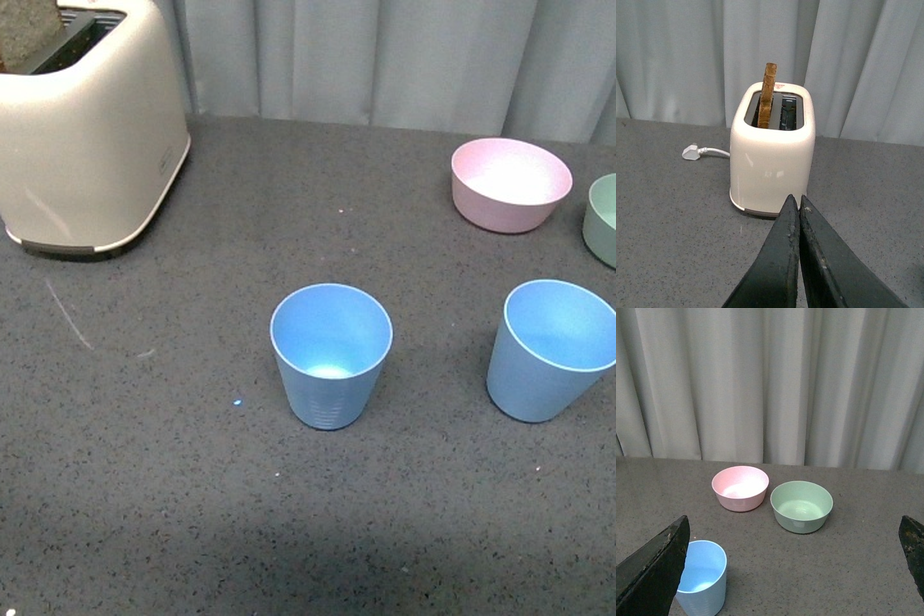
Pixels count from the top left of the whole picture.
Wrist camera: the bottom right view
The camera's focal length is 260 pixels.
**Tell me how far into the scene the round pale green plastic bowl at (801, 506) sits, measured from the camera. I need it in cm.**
roughly 53.1 cm

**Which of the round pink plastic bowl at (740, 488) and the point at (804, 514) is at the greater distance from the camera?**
the round pink plastic bowl at (740, 488)

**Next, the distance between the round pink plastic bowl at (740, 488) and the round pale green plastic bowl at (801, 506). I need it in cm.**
roughly 14.8 cm

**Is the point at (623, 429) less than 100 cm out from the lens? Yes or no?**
yes

